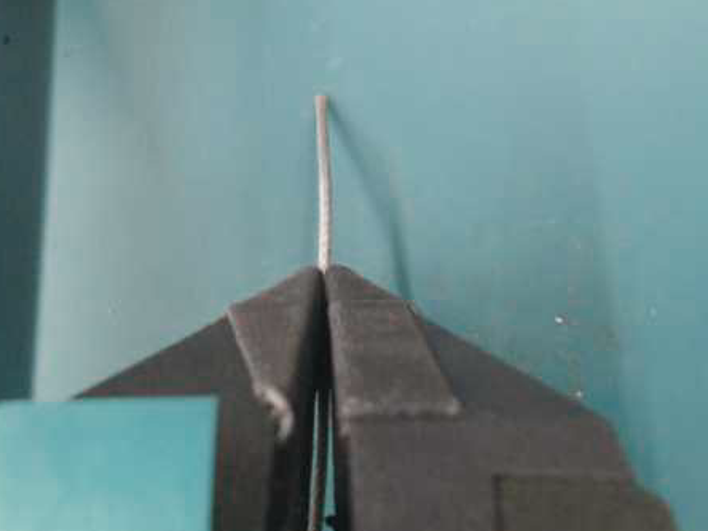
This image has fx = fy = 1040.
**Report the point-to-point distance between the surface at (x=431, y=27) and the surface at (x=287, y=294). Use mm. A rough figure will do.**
86

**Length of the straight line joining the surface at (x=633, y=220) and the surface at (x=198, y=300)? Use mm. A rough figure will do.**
80

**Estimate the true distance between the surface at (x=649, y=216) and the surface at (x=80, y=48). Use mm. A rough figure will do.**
111

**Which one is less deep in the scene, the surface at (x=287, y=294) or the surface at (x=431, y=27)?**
surface at (x=287, y=294)

